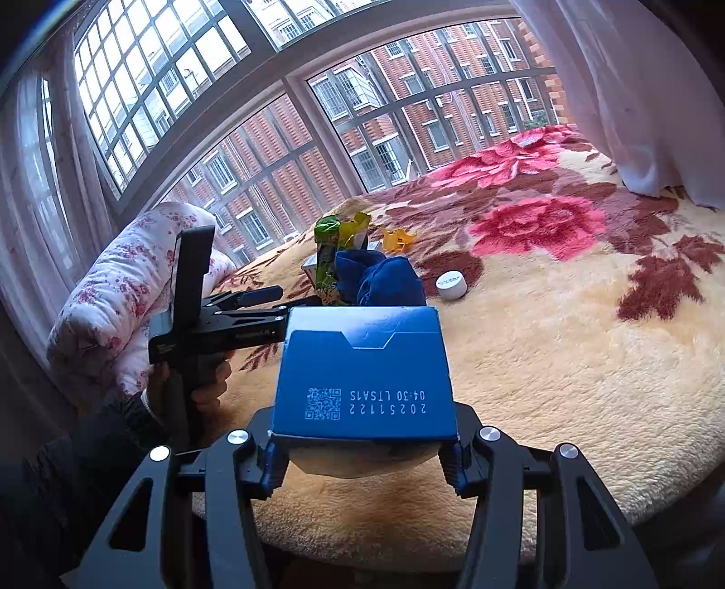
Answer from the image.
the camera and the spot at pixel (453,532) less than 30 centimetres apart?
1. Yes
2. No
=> 1
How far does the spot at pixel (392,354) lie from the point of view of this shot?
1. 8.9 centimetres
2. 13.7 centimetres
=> 1
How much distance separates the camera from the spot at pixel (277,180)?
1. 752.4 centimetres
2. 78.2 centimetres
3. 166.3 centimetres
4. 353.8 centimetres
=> 2
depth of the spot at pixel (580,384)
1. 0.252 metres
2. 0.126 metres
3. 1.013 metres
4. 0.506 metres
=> 2
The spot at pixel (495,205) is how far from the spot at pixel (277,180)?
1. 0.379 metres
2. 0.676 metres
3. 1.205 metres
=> 2
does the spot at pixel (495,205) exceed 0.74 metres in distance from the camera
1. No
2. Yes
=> 1
